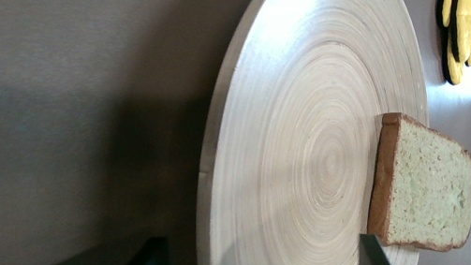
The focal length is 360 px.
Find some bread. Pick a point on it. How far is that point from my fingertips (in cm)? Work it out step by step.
Where the fingertips would meet: at (264, 246), depth: about 16.4 cm
Bread: at (425, 177), depth: about 34.0 cm
Forward = object depth - fingertip depth = 34.0 - 16.4 = 17.6 cm
Right of the fingertips: about 14.0 cm
Down from the fingertips: about 0.2 cm
Straight-line distance = sqrt(forward^2 + right^2 + down^2) = sqrt(17.6^2 + 14.0^2 + 0.2^2) = 22.5 cm
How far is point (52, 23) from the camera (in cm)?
13.1
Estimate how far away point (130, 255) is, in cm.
15.7
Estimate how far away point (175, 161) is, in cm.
17.6
